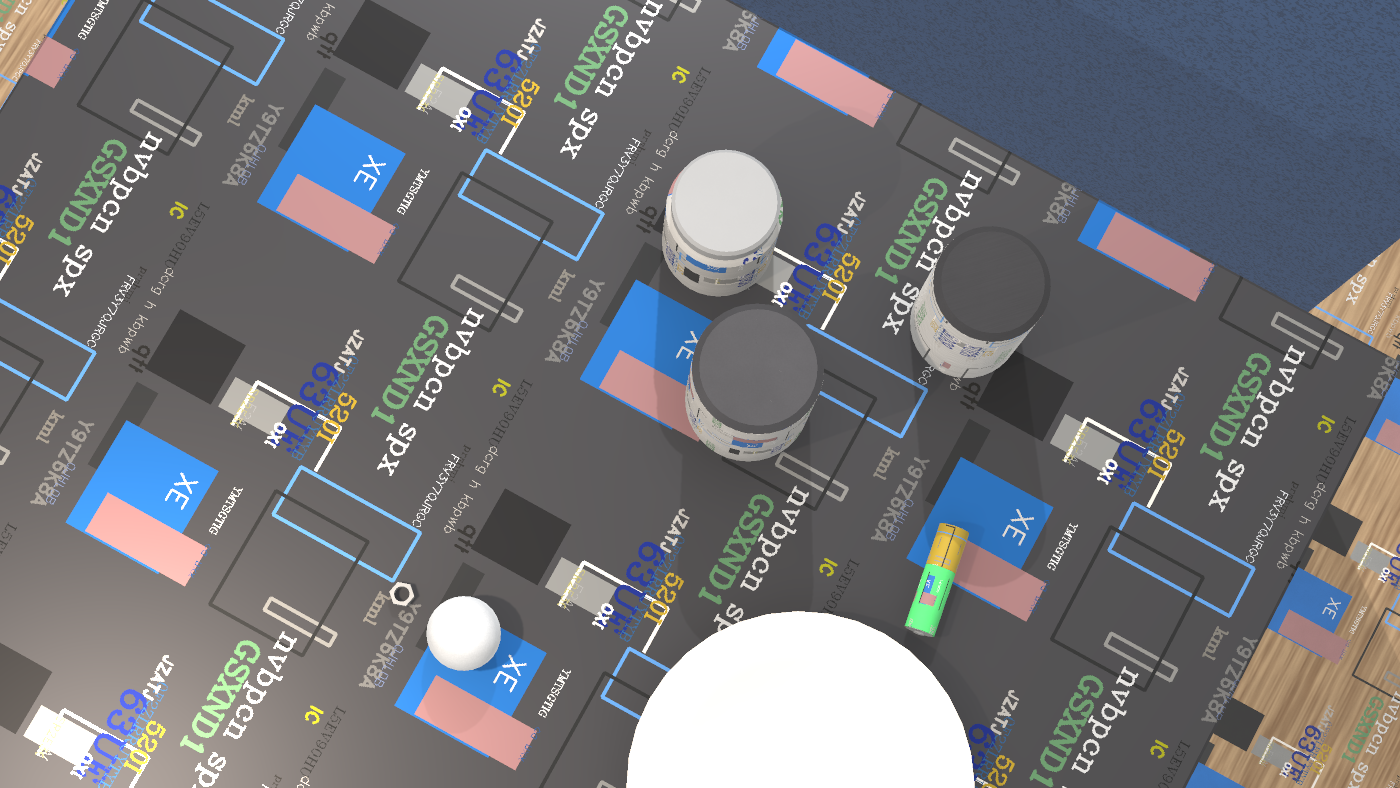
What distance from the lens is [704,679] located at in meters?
1.65

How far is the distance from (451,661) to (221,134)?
351 millimetres

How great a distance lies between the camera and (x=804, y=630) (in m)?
1.66

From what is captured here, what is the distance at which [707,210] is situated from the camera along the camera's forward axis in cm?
161.0

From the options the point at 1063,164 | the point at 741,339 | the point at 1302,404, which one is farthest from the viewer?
the point at 1063,164

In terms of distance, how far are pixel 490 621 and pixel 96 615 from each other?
23.2 cm

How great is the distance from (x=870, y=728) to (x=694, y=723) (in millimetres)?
103

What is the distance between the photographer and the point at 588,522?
1.68 meters

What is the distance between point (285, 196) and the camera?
1.71 metres

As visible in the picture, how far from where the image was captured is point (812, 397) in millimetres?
1590

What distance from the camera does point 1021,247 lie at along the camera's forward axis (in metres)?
1.60

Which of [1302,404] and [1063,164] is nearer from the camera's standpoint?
[1302,404]

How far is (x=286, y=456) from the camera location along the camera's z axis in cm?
168.1

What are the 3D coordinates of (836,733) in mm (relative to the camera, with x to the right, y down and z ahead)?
(79, 198, 1662)

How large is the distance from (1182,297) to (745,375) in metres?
0.30

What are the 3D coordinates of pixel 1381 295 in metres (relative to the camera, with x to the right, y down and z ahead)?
(0.612, -0.088, 2.564)

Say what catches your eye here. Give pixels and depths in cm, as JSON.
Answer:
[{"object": "jar", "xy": [721, 223], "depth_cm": 160.9}, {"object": "nut", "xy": [394, 590], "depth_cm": 166.3}]
